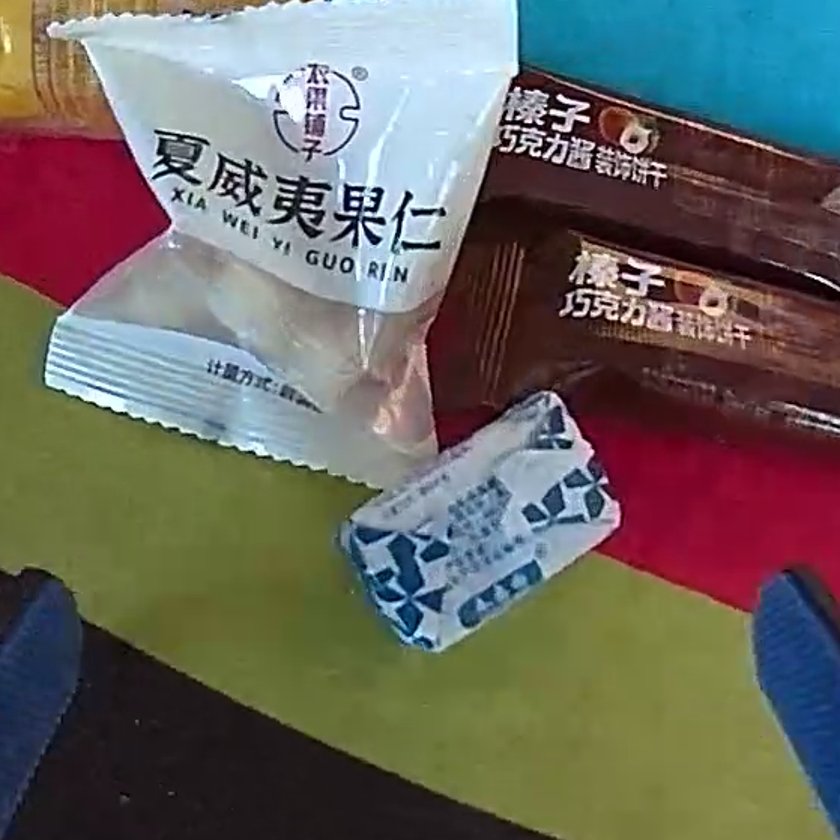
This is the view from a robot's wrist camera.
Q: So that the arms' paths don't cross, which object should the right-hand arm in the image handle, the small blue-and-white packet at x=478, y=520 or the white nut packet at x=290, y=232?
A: The small blue-and-white packet.
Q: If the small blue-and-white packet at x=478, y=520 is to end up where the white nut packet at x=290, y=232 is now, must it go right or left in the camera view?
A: Left.
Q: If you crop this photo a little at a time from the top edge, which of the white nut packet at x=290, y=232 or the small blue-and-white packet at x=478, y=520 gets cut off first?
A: The white nut packet.
